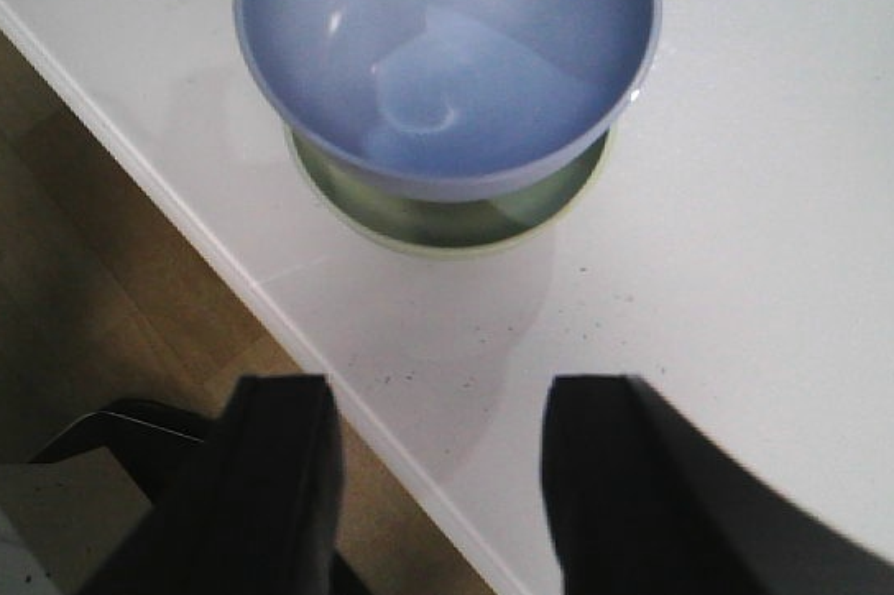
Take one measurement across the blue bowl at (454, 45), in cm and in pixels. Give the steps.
Physical span: about 13.6 cm
Edges: (237, 26), (658, 20)
Span in pixels = sqrt((658 - 237)^2 + (26 - 20)^2) = 421 px
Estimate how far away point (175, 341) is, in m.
1.19
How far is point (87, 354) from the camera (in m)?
1.18
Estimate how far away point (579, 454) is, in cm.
9.5
